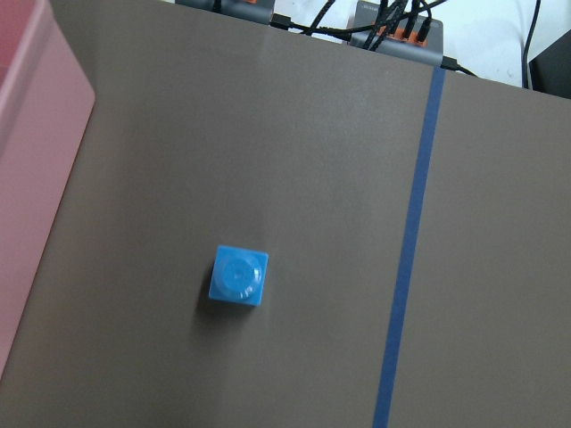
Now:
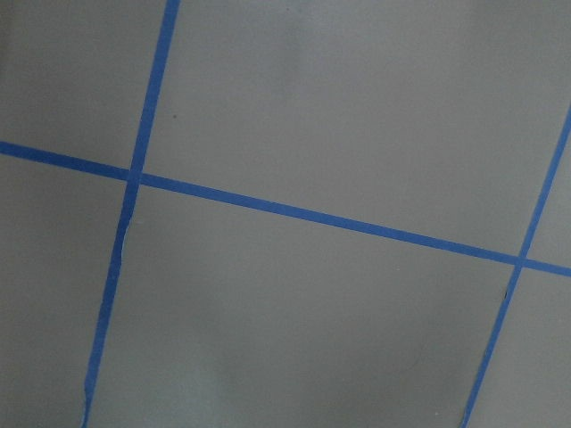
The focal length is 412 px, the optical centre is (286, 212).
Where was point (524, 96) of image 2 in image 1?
out of view
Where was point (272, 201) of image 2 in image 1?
out of view
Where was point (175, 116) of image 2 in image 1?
out of view
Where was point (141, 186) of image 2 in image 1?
out of view
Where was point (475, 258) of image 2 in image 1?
out of view
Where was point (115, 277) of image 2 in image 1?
out of view
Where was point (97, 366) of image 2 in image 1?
out of view
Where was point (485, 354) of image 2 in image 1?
out of view
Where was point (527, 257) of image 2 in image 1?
out of view
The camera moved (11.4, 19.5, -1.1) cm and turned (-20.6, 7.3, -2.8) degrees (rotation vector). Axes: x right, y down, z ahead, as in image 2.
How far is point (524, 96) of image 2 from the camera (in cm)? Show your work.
In image 1: out of view, so can't triangulate
Depth by eye ≈ 40.9 cm
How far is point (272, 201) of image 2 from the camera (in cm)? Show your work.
In image 1: out of view, so can't triangulate
Depth by eye ≈ 37.3 cm
